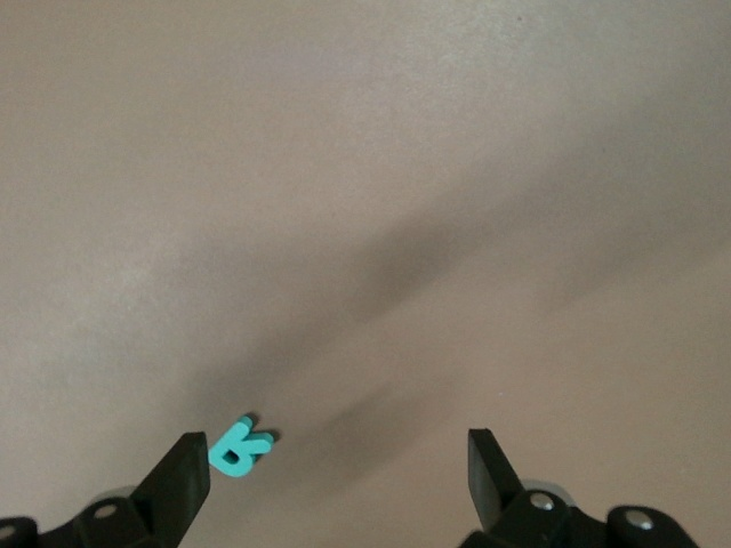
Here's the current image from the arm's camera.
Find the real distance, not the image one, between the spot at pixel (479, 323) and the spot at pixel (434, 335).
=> 2.5 cm
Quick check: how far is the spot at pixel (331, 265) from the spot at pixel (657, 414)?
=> 21.1 cm
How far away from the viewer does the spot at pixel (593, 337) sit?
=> 24.7 cm
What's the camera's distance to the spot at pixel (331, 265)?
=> 23.6 cm
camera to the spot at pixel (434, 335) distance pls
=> 24.6 cm
